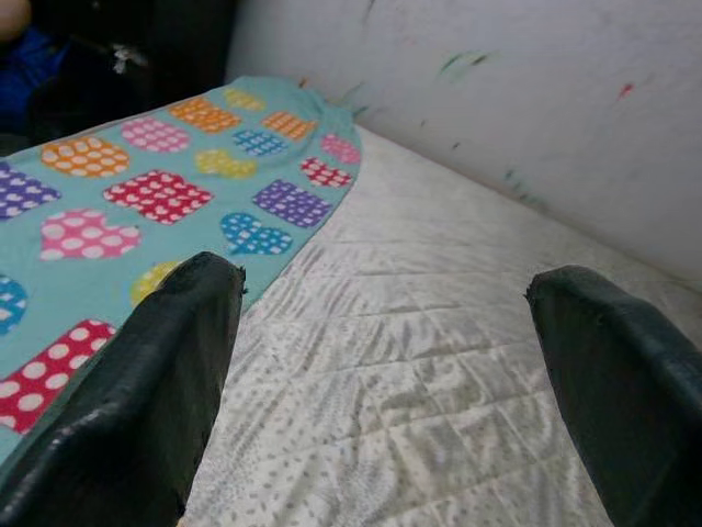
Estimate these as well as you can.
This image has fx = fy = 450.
Query: What's the camera depth reading for point (211, 123)?
[a] 172.8 centimetres
[b] 101.6 centimetres
[c] 59.7 centimetres
Result: [b]
Query: What's the range from the camera to point (551, 322)?
[a] 20.0 centimetres
[b] 9.5 centimetres
[c] 4.5 centimetres
Result: [b]
Query: what's the gap in depth from point (559, 343) to point (586, 254)
[a] 228.7 centimetres
[b] 113.1 centimetres
Result: [b]
